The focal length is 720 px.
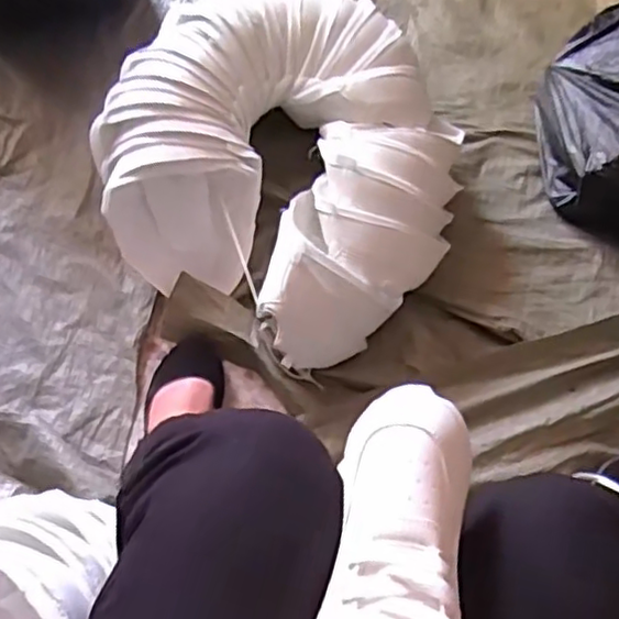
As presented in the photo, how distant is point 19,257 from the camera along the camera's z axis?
1009 mm

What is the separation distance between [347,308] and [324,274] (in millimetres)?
52

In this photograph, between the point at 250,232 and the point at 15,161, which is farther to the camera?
the point at 15,161

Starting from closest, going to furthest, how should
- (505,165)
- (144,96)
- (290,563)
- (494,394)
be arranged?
(290,563) → (494,394) → (144,96) → (505,165)

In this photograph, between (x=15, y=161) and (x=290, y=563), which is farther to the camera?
(x=15, y=161)

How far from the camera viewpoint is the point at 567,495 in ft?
1.223

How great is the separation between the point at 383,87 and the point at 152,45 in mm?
317

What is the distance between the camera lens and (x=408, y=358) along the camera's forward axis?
0.921 meters

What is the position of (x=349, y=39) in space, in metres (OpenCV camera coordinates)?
(0.053, -0.363, 0.986)

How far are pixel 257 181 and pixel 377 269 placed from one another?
208 mm

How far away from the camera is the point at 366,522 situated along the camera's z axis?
1.101 feet

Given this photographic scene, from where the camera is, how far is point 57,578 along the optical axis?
0.452m

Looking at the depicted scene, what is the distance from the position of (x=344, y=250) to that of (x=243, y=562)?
58.1cm

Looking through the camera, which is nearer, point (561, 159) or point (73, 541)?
point (73, 541)

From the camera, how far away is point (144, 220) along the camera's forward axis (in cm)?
93.6

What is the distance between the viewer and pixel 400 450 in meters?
0.352

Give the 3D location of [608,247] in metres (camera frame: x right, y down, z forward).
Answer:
(0.412, -0.084, 1.003)

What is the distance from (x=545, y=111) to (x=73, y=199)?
70.6 centimetres

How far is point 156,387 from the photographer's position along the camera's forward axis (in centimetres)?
87.7

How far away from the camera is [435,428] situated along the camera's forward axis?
362mm

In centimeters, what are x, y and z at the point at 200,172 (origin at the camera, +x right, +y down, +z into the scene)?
(-14.1, -17.8, 94.5)

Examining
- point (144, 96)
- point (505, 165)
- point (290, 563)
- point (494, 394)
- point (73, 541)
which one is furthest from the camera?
point (505, 165)

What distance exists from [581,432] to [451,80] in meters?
0.605
